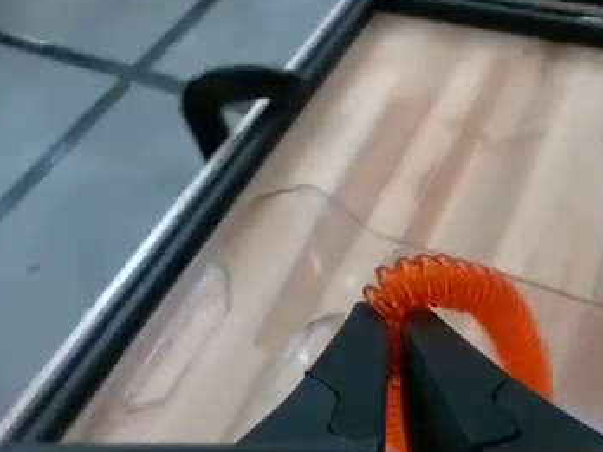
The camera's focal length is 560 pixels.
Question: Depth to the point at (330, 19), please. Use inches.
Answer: 22.0 in

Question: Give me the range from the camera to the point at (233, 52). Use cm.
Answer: 197.6 cm

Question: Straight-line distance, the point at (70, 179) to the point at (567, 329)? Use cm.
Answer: 175.8 cm

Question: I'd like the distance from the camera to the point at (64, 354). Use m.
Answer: 0.371 m

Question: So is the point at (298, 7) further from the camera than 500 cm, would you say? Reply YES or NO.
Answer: NO

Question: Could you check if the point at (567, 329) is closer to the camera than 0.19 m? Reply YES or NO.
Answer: NO

